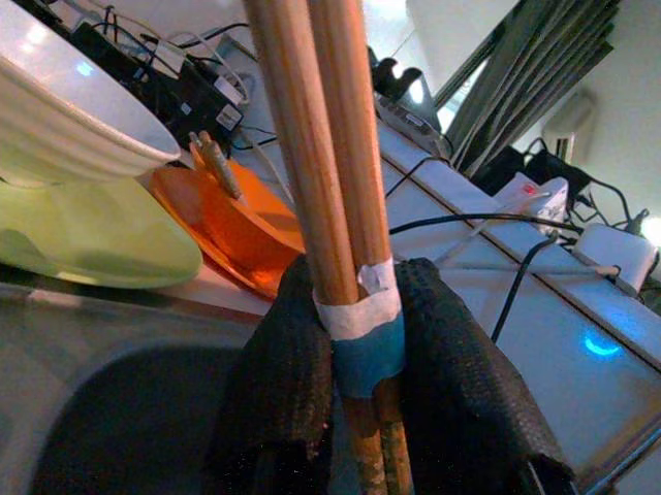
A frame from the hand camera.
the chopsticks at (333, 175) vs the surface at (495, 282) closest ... chopsticks at (333, 175)
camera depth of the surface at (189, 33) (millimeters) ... 746
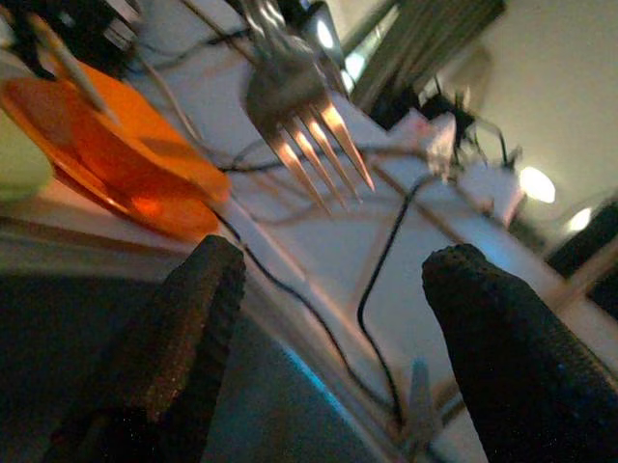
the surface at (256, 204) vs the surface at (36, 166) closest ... surface at (36, 166)
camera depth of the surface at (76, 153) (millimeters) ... 332
